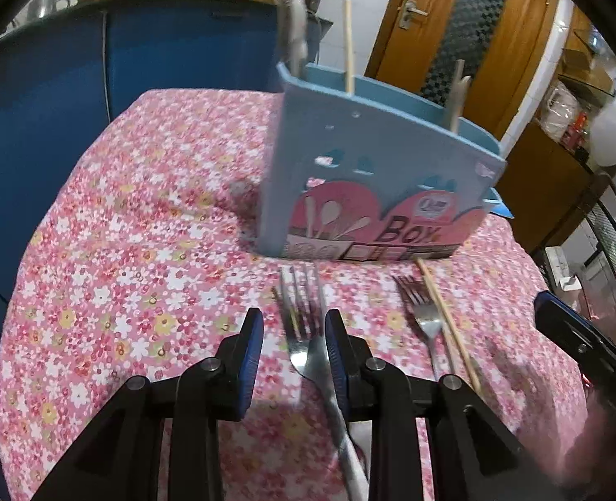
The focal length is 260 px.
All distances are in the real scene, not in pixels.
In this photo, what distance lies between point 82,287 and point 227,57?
73.9 cm

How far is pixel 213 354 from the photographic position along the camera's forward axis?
0.379ft

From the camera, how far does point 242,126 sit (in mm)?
271

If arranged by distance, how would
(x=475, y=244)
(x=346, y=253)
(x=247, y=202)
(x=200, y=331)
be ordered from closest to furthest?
(x=200, y=331)
(x=346, y=253)
(x=247, y=202)
(x=475, y=244)

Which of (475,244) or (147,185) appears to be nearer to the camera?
(147,185)

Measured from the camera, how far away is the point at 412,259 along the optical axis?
19.7 cm

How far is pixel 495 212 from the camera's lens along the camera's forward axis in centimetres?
30.7

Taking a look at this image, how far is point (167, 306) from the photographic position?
0.409ft

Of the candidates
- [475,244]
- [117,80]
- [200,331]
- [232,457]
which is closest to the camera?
[232,457]

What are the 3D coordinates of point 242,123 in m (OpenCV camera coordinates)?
(-0.078, -0.154, 0.277)

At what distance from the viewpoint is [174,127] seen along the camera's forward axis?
0.243 m

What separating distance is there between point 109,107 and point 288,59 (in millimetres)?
459

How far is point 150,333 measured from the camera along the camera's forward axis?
0.367 feet

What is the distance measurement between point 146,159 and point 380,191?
0.206 metres

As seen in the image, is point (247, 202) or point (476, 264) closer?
point (247, 202)

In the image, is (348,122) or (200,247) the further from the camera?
(200,247)

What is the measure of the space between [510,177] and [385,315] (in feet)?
4.538

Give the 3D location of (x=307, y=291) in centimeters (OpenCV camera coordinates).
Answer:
(0.0, 2.5, 15.3)

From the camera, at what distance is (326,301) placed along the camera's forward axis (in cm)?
15.2

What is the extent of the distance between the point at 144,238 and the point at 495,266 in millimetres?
326

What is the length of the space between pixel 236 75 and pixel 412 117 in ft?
2.596

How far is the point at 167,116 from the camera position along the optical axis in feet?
0.847

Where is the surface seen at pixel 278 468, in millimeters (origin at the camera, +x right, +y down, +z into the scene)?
(-12, 102, 87)
